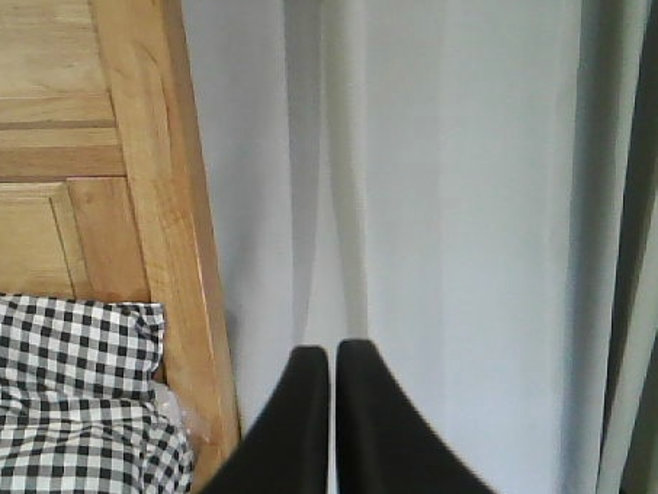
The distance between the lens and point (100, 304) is 717mm.
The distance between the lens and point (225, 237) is 856mm.
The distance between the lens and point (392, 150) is 759mm.
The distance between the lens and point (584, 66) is 741mm.
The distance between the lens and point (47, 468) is 595mm.
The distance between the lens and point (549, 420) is 916mm.
